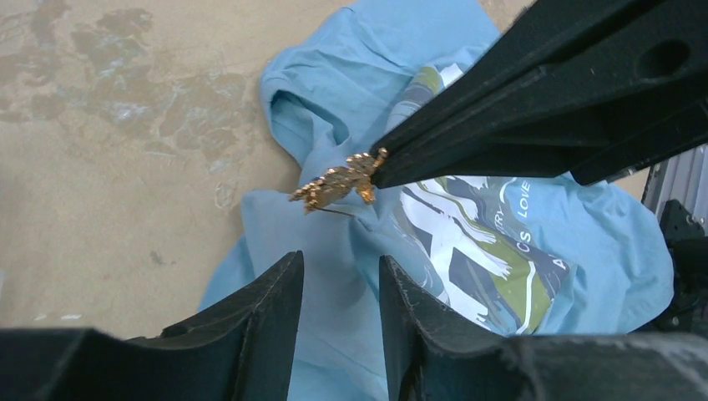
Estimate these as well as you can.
teleop check: sideways distance from claw to the gold brooch, in centimetres? Number only. Count right as positive.
-0.2
To get my fingers lined up with the cloth at <335, 79>, which way and how far do I move sideways, in centimetres? Number only. Positive means right.
-1.4
What is the projected distance from the fingertips to the cloth at <335, 79> along the approach direction, in centimetres? Number only.
22.1
What's the range from the camera to the gold brooch, in centimetres? Number only.
11.3
